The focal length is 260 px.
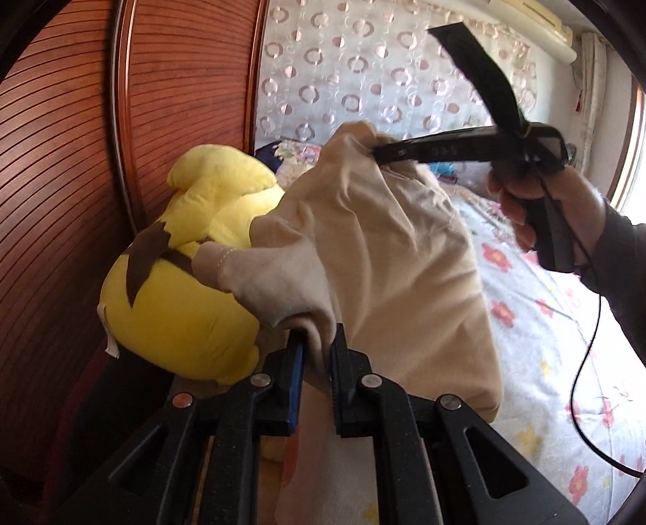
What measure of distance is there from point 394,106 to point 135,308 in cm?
193.0

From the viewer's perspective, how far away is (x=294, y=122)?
1741 millimetres

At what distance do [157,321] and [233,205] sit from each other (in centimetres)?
18.0

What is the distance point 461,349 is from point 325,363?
8.0 centimetres

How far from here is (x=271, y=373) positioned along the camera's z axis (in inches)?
3.18

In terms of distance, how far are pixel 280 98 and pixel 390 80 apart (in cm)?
81.9

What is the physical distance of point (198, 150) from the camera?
0.339 metres

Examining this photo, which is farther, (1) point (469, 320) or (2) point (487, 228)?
(2) point (487, 228)

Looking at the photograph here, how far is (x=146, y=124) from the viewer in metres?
0.407

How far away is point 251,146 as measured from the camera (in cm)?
102.7

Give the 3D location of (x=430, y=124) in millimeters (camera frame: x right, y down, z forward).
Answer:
(812, -1041, 1601)

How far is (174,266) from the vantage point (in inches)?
10.16

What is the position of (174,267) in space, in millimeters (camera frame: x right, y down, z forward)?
(-169, 5, 257)

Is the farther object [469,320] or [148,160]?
[148,160]

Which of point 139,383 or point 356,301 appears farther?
point 139,383

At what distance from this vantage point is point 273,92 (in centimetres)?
159.7

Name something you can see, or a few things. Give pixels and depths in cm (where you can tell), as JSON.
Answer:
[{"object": "yellow plush toy", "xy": [180, 289], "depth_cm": 25.0}, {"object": "beige garment", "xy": [388, 260], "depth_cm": 14.7}, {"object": "flowered bed", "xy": [553, 322]}]

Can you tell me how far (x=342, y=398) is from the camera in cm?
7.2
